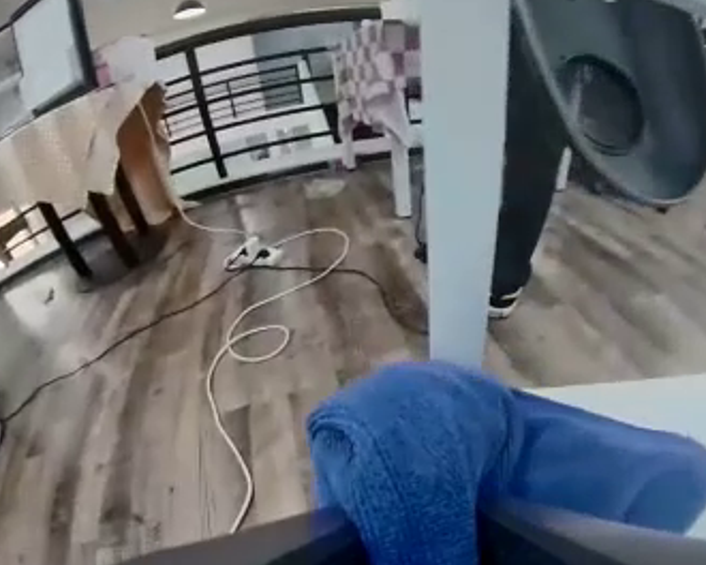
> How far away does the spot at (262, 345) sit from the point where this was shot in centimeters? Digits only.
86.2
> How far away does the spot at (274, 155) sit from the point where this was shot in centimeters? Digits only.
221.4
> How far away does the spot at (161, 497) sit from the point where this was shot in centimeters? Digits only.
55.7
> How far away does the spot at (180, 384) sit from the point where this was shot in centimeters? Digits only.
80.5
> How far away does the spot at (146, 399) sit from the point where this was shot in centimeters? Digits only.
78.3
> How far away does the spot at (176, 489) sit from the point where this was shot in centimeters? Digits only.
56.8
> Guess how far the spot at (167, 275) is from the lens. (Unit: centimeters) Digits only.
130.8
